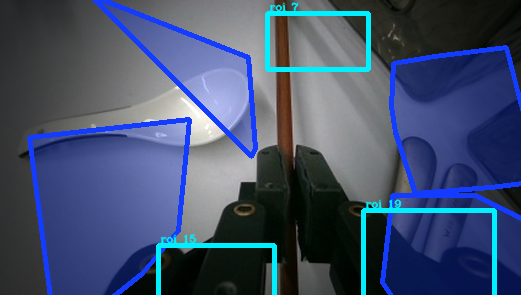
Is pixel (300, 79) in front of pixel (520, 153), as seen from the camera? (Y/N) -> N
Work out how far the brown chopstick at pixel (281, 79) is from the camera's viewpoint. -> Depth: 128 millimetres.
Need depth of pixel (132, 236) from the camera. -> It's roughly 127 millimetres from the lens.
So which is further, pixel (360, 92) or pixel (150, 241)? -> Pixel (360, 92) lies farther out.
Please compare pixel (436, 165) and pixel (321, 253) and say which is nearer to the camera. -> Pixel (321, 253).
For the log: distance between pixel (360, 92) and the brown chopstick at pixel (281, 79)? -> I'd say 51 millimetres.
